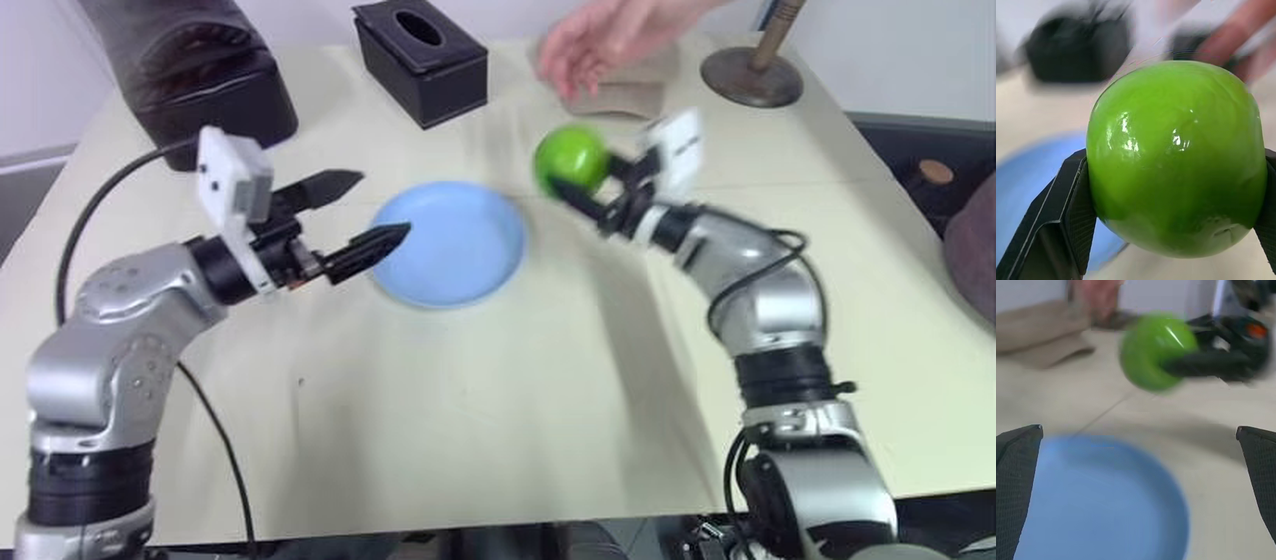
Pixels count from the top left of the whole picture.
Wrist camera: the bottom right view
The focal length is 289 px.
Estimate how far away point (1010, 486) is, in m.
0.073
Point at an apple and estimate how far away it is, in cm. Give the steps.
Location: (1153, 350)
Opposite edges: (1138, 386), (1173, 316)
Size in pixels = √((1173 - 1138)² + (386 - 316)²) = 78 px
Physical size ≈ 6.7 cm
Depth = focal length × physical size / size in pixels = 289 × 6.7 / 78 = 24.8 cm
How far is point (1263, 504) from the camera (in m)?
0.086
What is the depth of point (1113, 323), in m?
0.688
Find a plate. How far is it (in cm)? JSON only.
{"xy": [1099, 520], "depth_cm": 25.1}
